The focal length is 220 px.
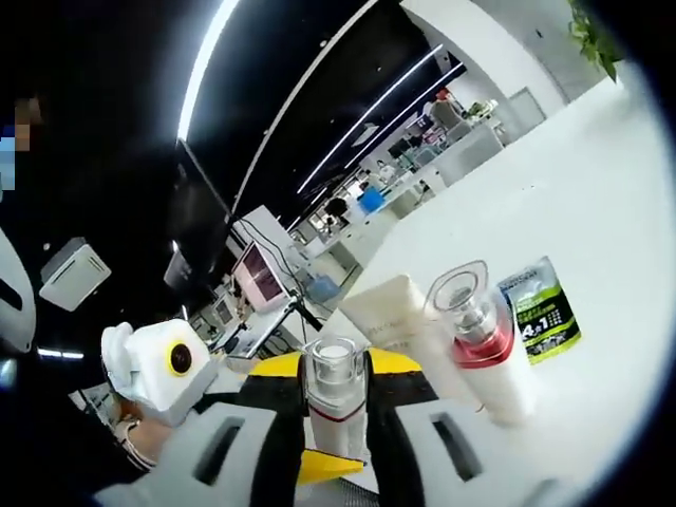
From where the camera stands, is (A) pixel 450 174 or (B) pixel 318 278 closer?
(A) pixel 450 174

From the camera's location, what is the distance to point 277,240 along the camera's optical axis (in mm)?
4740

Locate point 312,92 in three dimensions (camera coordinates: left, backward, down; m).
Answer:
(0.346, -2.588, -2.313)

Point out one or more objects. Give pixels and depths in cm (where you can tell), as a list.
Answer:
- green sachet (540, 315)
- red-collared bottle (480, 343): 9.3 cm
- clear cap (334, 363)

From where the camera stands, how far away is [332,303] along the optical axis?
3537 mm

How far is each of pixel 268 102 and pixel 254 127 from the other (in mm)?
418

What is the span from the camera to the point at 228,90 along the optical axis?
1624mm

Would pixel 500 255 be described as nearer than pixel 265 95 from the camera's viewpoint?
Yes

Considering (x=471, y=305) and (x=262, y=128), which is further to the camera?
(x=262, y=128)

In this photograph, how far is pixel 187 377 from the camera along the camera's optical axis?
0.385 feet

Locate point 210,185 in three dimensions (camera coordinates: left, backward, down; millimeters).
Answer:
(348, -528, -188)

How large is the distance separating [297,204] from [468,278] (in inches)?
220.03

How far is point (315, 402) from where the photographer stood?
0.098 m

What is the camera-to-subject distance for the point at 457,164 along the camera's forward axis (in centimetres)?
101.6

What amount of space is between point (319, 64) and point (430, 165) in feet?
6.463

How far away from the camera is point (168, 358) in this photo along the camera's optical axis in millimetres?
106

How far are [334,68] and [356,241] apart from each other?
100.76 inches

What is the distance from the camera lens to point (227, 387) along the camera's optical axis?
0.484ft
